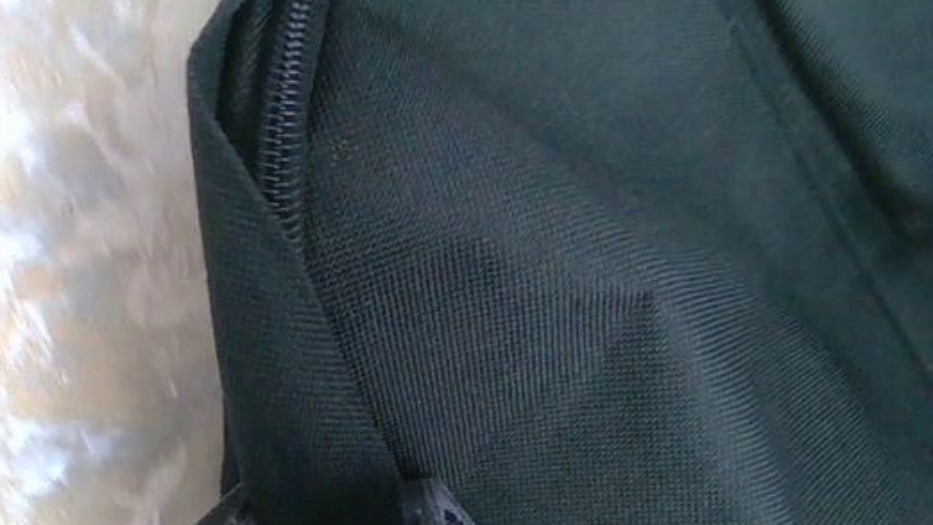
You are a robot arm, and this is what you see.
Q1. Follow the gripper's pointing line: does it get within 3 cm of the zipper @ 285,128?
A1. no

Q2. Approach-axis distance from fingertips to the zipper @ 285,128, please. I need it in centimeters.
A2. roughly 3.2 cm

